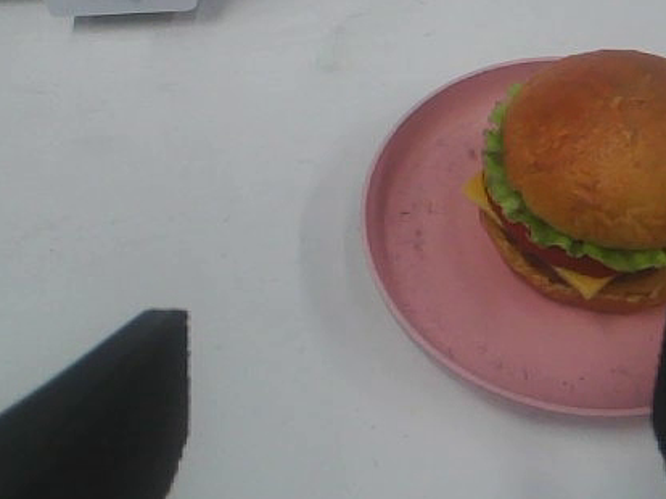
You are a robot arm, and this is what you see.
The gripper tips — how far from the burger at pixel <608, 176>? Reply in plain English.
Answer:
Distance from the claw tips to the burger at pixel <608, 176> is estimated at 22.0 cm.
